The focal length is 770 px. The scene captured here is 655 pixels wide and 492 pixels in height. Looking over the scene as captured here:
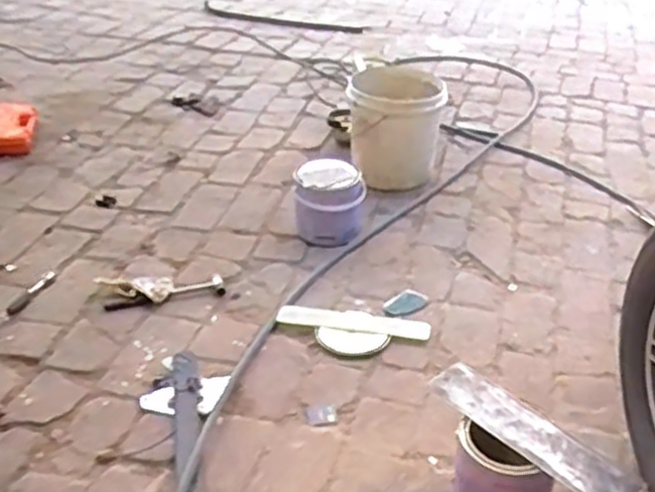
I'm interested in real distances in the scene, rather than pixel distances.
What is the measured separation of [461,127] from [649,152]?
57.8 centimetres

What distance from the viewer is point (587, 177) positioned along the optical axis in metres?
2.127

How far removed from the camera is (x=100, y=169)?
2.123 meters

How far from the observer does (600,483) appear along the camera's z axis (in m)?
1.044

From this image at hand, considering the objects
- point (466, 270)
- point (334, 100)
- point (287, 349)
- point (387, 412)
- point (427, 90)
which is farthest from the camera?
point (334, 100)

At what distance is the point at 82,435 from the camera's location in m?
1.338

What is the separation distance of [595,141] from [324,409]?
1.429 metres

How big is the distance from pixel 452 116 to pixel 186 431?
4.988ft

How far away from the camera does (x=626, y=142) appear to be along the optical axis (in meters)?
2.342

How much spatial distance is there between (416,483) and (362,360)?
1.070ft

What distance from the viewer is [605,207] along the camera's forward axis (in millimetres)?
1980

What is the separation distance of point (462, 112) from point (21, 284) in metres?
1.426

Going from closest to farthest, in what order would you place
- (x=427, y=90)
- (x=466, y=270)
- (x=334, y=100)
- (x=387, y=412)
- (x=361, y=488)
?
1. (x=361, y=488)
2. (x=387, y=412)
3. (x=466, y=270)
4. (x=427, y=90)
5. (x=334, y=100)

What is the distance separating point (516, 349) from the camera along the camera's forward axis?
1525 millimetres

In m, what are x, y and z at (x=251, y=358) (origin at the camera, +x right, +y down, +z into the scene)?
(-0.144, 0.217, 1.495)

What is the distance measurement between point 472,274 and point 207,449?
76.1 centimetres

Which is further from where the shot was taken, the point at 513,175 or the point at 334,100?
the point at 334,100

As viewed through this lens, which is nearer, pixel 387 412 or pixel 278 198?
pixel 387 412

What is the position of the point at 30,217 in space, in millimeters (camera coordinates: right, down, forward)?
(-716, -66, 1971)

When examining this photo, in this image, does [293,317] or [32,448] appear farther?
[293,317]

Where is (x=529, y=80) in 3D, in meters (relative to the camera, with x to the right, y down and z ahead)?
(0.724, -0.591, 2.755)

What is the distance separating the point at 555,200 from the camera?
2025 millimetres

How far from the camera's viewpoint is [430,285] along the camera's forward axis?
171.6 cm
